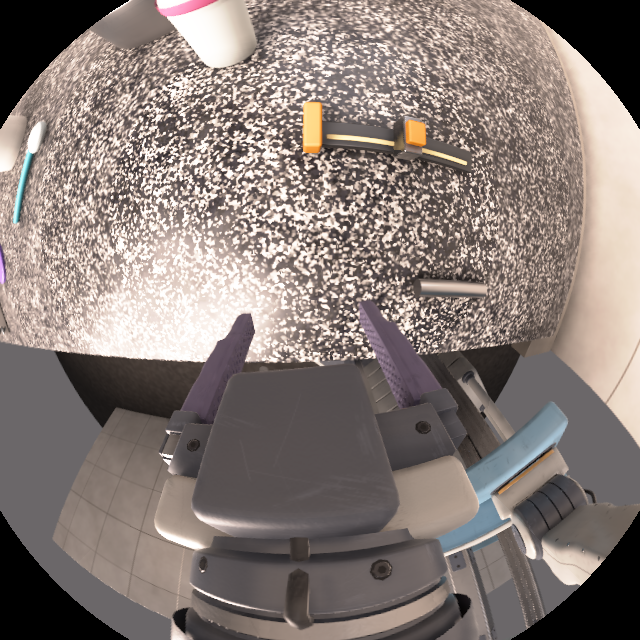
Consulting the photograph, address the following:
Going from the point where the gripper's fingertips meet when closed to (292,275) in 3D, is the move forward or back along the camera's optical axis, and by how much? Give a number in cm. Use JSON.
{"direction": "forward", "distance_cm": 5.2}

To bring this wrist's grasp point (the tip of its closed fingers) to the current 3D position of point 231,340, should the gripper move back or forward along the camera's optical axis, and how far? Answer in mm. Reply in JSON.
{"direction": "back", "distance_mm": 42}

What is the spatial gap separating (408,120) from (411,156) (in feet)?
0.114

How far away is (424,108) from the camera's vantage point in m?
0.141

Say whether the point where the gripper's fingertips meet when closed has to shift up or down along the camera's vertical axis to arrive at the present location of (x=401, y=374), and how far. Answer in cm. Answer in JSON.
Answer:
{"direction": "down", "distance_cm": 2.6}

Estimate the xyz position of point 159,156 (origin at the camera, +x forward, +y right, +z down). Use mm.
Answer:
(146, -167, -170)

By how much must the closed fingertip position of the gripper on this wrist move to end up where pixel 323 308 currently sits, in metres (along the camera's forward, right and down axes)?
(0.071, 0.014, -0.010)

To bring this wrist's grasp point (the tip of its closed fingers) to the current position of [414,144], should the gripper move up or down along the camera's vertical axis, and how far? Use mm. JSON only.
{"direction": "up", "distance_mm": 142}

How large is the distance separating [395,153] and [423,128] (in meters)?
0.038

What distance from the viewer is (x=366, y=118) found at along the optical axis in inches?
5.93

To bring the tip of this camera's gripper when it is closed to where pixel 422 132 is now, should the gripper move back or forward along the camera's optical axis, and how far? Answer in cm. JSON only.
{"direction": "back", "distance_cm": 4.5}

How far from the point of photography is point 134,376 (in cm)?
131.8

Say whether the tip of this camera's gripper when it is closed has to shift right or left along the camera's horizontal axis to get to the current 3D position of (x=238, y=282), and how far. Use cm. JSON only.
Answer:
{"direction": "left", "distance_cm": 7.3}

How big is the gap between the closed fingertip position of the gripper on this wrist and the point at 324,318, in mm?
78

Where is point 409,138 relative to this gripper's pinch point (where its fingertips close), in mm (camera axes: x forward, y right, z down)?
(-41, 82, -142)

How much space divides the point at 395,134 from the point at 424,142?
34mm

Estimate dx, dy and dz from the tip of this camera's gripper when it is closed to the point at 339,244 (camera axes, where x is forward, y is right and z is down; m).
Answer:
(0.041, 0.030, -0.071)

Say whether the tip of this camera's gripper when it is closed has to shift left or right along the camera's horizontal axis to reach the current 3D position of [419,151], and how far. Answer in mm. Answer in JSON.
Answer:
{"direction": "right", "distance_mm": 95}

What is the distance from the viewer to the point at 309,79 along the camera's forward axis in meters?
0.126

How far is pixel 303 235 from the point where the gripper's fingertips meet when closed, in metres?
0.086
